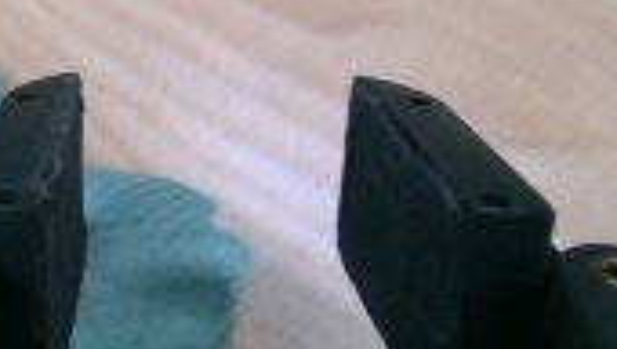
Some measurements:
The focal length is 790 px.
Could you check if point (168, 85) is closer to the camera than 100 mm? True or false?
false
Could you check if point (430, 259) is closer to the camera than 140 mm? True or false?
true
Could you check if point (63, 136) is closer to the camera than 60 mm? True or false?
false
